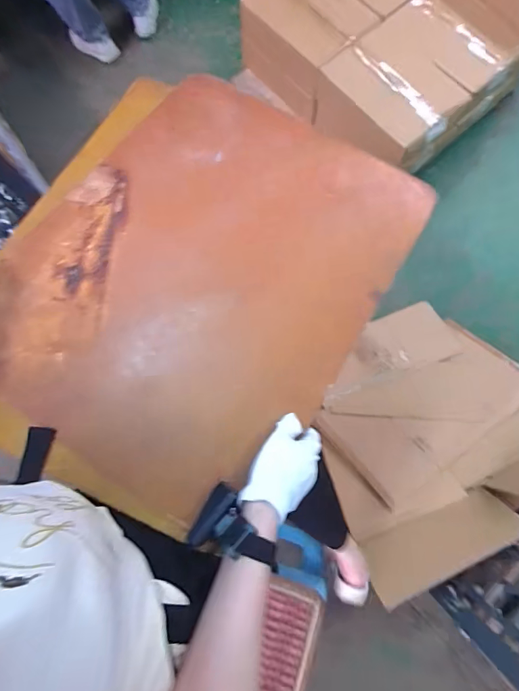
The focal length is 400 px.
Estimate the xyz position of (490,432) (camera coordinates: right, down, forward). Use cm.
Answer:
(71.3, 26.5, 120.9)

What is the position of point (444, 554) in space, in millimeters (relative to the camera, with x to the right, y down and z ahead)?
(450, 503, 960)

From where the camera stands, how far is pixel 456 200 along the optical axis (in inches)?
63.21

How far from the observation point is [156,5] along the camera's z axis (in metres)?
1.751

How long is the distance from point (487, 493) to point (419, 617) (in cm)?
54.9

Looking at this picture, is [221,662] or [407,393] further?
[407,393]

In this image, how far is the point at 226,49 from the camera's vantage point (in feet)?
5.811

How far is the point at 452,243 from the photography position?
5.232ft

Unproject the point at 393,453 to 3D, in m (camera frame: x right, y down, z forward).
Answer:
(0.414, 0.329, 1.220)

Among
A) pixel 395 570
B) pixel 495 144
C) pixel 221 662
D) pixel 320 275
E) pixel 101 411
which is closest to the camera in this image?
pixel 221 662

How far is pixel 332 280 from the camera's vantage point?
0.589 metres

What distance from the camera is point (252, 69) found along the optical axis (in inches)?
60.82

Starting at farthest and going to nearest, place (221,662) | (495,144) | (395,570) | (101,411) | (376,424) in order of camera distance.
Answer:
1. (495,144)
2. (376,424)
3. (395,570)
4. (101,411)
5. (221,662)

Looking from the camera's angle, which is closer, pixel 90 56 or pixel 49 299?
pixel 49 299

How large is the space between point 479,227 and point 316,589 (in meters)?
1.479

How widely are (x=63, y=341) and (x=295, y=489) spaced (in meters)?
0.366

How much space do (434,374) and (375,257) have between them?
2.915 ft

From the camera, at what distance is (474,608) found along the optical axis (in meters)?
0.919

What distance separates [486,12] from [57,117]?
5.921ft

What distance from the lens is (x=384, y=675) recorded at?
1312mm

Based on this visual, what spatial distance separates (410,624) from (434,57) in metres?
1.921

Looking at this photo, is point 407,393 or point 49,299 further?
point 407,393

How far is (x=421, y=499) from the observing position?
1.101 metres
